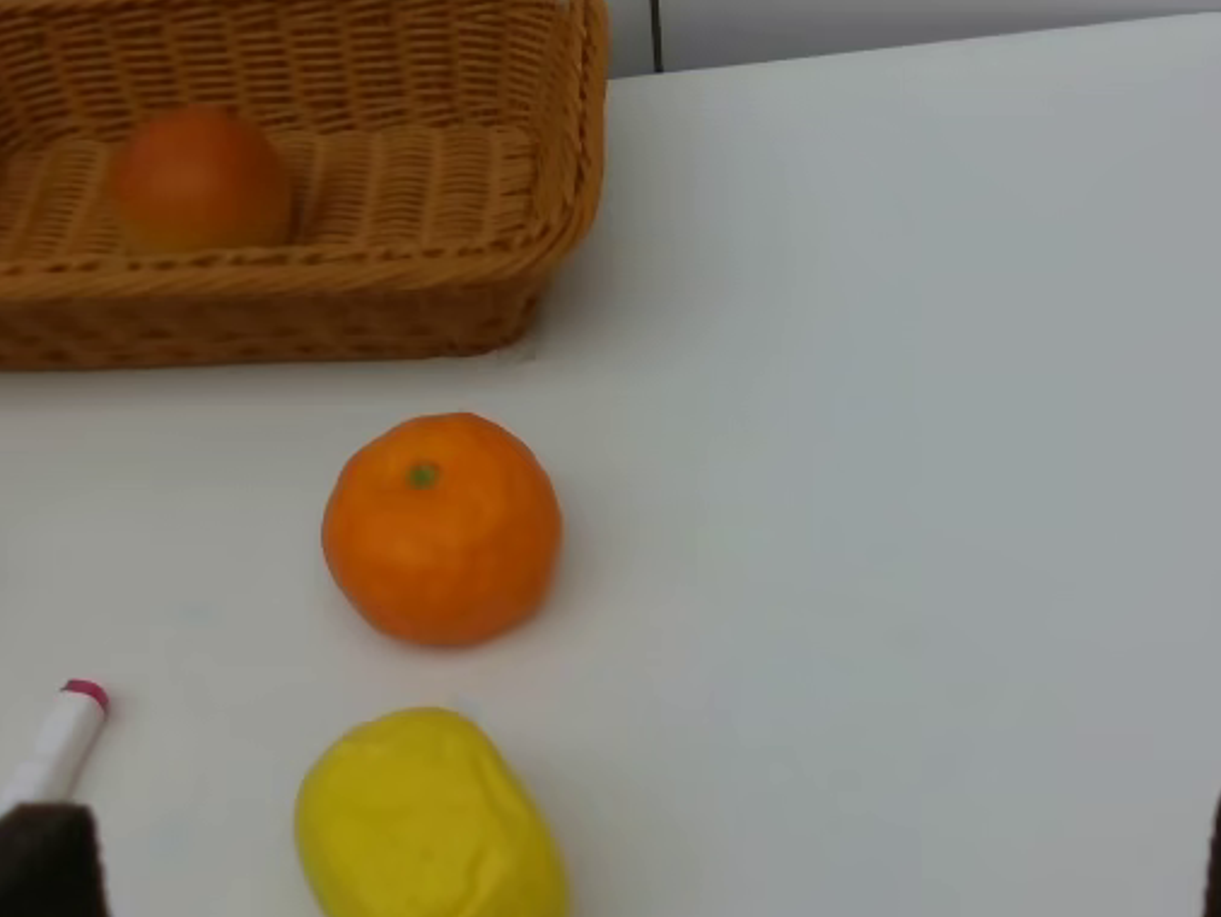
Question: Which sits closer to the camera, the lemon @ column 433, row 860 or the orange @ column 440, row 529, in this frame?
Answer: I'd say the lemon.

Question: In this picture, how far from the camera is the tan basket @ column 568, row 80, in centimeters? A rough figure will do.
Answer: Approximately 57 cm.

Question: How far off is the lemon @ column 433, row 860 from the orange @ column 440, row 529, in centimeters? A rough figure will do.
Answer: I get 10 cm.

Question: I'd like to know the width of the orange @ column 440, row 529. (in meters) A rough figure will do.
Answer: Roughly 0.07 m.

